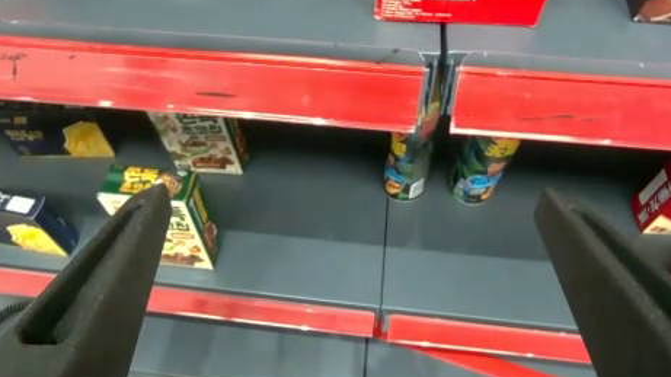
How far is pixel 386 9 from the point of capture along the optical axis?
0.31m

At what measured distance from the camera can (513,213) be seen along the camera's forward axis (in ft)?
2.36

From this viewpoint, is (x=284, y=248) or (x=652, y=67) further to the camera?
(x=284, y=248)

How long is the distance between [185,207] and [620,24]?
0.46 metres

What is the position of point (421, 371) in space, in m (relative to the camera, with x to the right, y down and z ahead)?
(0.182, 0.389, 0.987)

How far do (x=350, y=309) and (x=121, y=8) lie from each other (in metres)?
0.46

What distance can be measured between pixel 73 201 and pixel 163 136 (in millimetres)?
188

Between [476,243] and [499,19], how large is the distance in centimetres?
43.4

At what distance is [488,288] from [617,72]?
409 mm

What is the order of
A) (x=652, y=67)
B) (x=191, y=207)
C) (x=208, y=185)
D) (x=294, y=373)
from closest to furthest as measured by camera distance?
(x=652, y=67)
(x=191, y=207)
(x=208, y=185)
(x=294, y=373)

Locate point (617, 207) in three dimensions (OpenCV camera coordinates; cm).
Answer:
(43.1, 2.9, 73.1)

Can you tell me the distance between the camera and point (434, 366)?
0.99m

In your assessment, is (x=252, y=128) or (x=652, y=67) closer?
(x=652, y=67)

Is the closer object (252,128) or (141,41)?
(141,41)

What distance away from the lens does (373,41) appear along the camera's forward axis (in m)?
0.30

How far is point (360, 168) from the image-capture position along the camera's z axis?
761 mm

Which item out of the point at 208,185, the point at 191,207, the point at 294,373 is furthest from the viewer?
the point at 294,373

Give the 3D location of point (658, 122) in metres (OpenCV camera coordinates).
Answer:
(0.215, -0.043, 0.323)

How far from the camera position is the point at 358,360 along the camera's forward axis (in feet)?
3.33

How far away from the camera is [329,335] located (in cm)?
105.1

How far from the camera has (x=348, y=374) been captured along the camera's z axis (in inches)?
39.31

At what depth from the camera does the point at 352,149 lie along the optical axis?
0.78m

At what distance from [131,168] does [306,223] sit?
260mm
